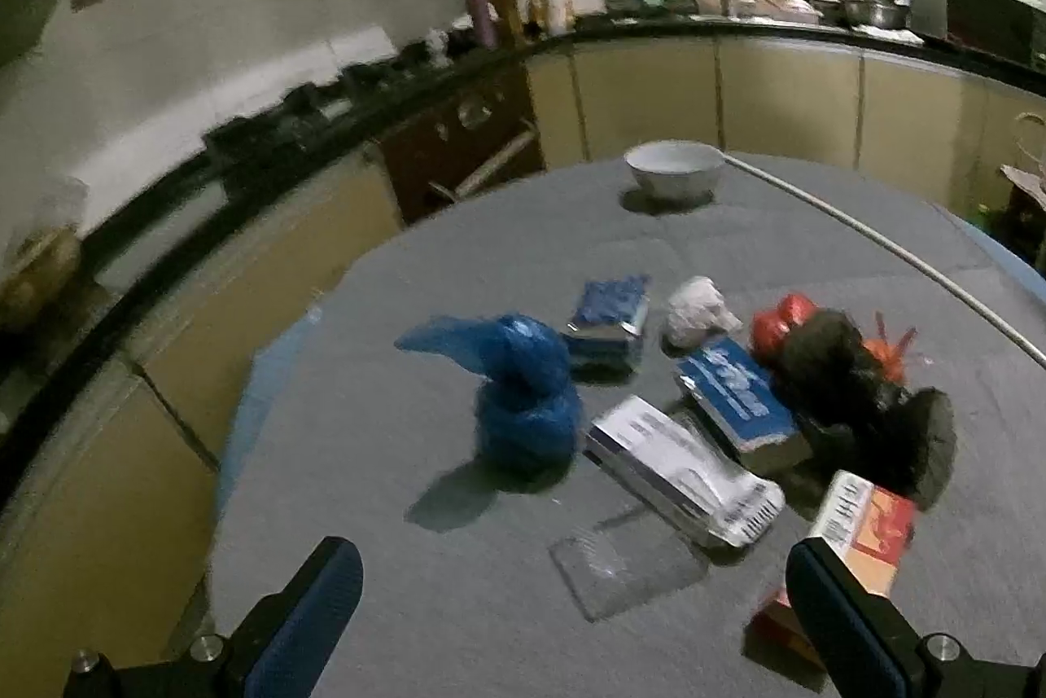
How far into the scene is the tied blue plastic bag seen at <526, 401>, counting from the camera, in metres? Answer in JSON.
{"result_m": 0.29}
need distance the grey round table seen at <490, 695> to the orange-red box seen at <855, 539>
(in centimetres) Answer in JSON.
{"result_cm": 20}
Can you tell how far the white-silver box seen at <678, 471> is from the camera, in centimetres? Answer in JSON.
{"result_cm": 29}
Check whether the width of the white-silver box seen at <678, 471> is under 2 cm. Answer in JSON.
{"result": false}
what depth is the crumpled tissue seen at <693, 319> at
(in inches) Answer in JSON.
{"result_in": 14}
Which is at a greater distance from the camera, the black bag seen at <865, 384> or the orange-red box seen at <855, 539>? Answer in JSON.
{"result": "black bag"}
